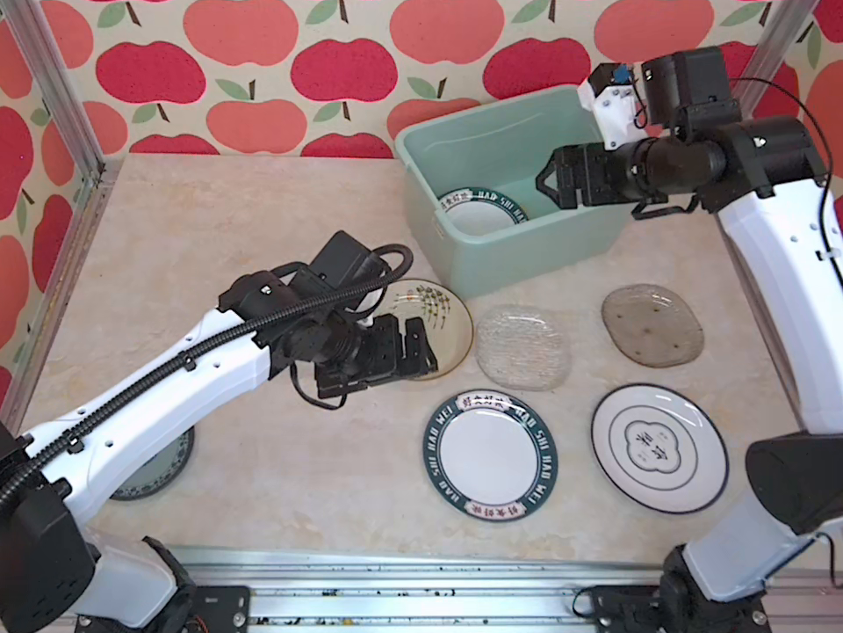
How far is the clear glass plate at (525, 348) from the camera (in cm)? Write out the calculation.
Physical span: about 14.4 cm
Opposite edges: (525, 302), (525, 394)
Span in pixels = 394 - 302 = 92 px
Focal length: about 640 px
Depth = focal length * physical span / span in pixels = 640 * 14.4 / 92 = 100.2 cm
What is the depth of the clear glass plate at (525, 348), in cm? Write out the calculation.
Physical span: about 15.1 cm
Opposite edges: (475, 348), (575, 348)
Span in pixels = 575 - 475 = 100 px
Depth = focal length * physical span / span in pixels = 640 * 15.1 / 100 = 96.6 cm
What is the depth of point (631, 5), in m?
1.029
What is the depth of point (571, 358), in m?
0.968
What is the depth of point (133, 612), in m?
0.609
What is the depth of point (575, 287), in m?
1.065
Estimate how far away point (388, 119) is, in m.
1.207
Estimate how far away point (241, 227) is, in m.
1.145
